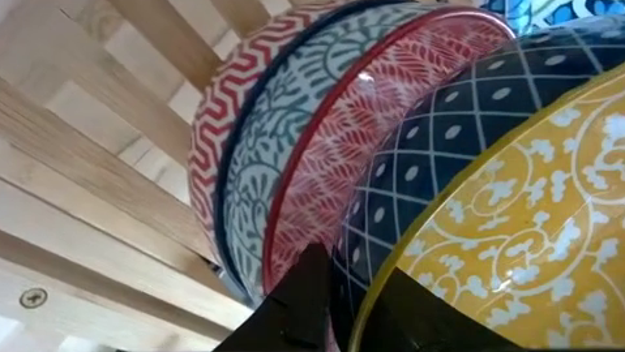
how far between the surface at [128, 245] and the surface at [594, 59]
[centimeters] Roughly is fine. roughly 17 cm
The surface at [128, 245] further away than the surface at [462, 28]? yes
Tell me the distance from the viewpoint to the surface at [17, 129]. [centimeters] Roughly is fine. roughly 13 cm
